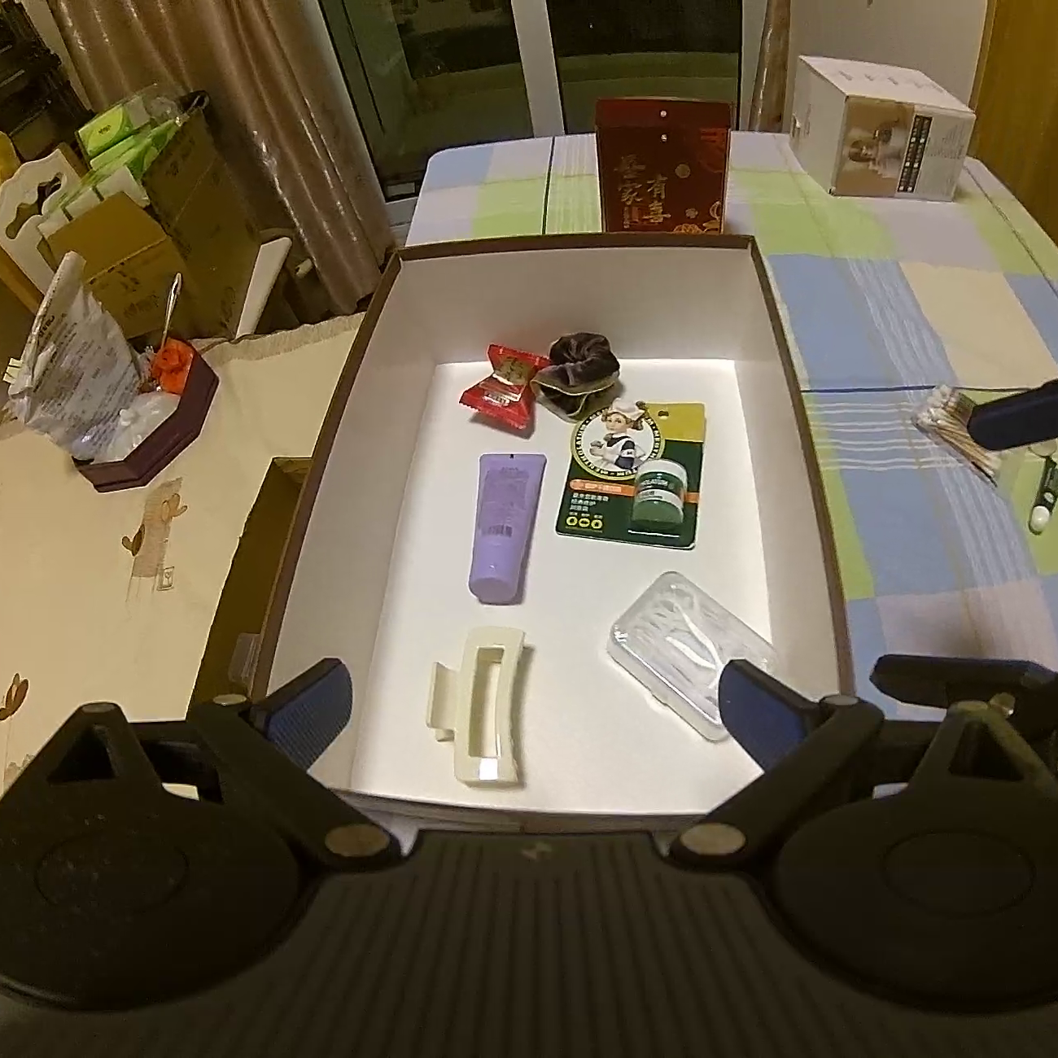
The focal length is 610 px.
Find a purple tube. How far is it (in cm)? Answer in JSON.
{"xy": [505, 526], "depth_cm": 36.9}
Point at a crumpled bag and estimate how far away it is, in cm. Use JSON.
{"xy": [135, 424], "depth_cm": 83.2}
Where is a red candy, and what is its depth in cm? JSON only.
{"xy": [501, 383], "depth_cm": 42.5}
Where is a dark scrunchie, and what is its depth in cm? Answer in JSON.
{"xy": [579, 367], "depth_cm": 41.0}
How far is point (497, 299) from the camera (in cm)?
41.9
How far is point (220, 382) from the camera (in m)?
0.94
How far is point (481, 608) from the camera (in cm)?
36.9
